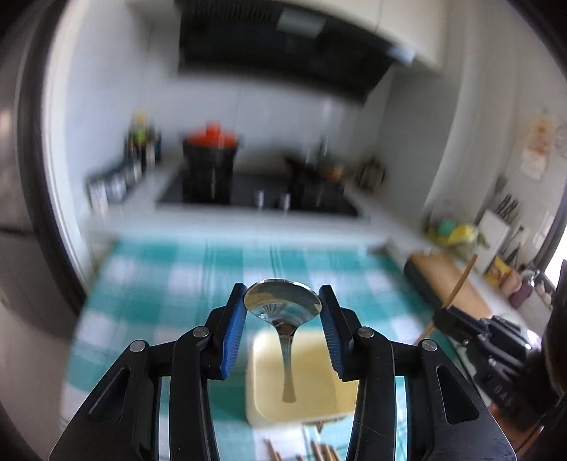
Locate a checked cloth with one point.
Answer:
(170, 283)

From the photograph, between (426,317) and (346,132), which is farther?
(346,132)

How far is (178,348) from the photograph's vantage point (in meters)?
0.063

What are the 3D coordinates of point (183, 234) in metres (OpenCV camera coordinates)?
(-0.265, 0.000, 0.548)

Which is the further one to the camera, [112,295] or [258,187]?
[258,187]

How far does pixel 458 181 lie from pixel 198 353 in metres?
1.111

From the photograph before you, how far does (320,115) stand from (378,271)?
0.796 meters

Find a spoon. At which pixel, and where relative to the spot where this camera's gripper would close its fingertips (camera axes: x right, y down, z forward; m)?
[283,304], offset (0.001, -0.001, -0.027)

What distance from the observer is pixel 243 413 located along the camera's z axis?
254 millimetres

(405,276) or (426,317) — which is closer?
(426,317)

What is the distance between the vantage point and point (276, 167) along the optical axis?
3.541 ft

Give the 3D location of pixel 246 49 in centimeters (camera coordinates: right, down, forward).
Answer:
(-13.7, -71.9, 61.5)

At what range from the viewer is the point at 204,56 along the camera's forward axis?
614 millimetres

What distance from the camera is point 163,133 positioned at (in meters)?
0.852

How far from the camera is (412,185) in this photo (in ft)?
2.774

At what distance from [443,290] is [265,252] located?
0.522 m

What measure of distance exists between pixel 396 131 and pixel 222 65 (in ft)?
2.882

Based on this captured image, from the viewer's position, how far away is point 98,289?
1.173 ft

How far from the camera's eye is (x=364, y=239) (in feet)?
2.237

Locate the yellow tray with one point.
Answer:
(340,394)
